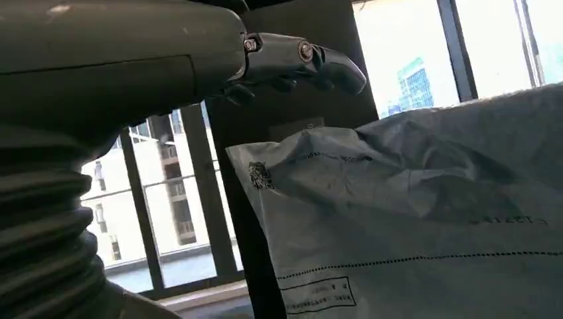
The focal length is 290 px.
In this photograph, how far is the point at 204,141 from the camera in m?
1.700

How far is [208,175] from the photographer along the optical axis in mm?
1732

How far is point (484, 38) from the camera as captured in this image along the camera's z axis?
1.778 metres

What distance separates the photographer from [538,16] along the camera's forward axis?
1.721 m

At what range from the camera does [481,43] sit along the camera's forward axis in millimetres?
1781

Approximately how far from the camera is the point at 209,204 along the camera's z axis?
1742 millimetres

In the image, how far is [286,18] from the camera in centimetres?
17.4

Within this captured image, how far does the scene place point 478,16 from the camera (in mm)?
1773
